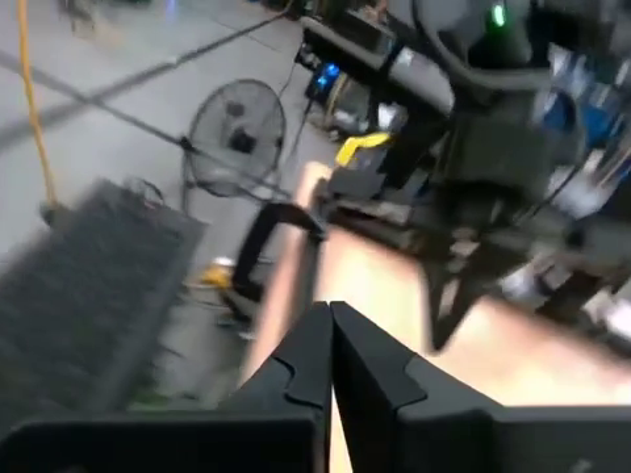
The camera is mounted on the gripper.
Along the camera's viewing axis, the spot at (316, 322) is 3.6 inches out.
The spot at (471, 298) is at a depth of 10.2 inches.
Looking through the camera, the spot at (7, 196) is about 55.7 inches away.
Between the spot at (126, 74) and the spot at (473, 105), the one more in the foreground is the spot at (473, 105).
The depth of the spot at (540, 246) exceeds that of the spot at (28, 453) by 8.8 inches.
